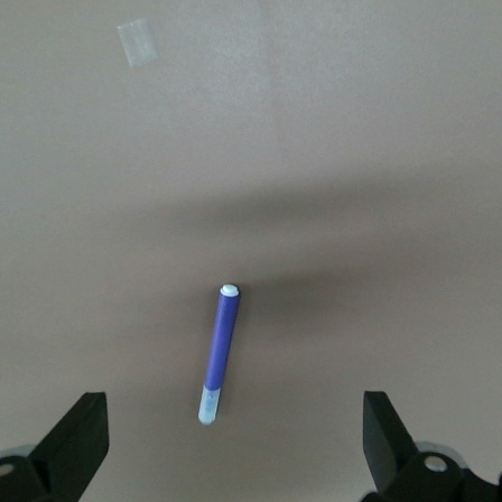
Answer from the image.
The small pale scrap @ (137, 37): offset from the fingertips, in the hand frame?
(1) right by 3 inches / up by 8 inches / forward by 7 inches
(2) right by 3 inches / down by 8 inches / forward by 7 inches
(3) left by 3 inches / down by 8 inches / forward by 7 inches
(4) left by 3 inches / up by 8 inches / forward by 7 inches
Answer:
4
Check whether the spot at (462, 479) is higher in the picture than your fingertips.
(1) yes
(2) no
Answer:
2
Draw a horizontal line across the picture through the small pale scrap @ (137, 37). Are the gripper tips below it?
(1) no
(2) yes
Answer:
2
